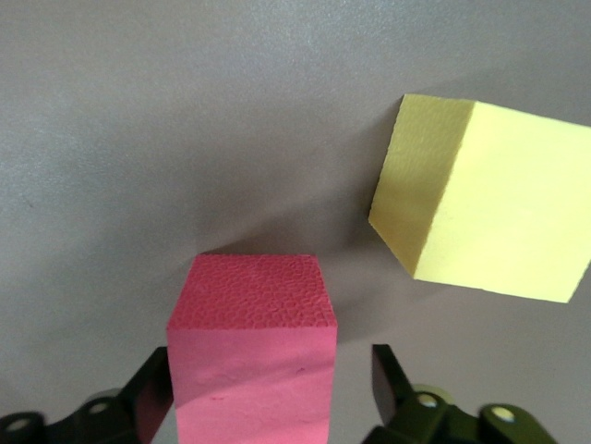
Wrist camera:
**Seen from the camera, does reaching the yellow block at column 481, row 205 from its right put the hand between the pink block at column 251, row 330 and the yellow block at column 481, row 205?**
no

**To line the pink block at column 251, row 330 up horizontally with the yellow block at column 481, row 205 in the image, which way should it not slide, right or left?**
left

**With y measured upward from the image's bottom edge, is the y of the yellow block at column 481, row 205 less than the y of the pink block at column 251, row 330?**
no

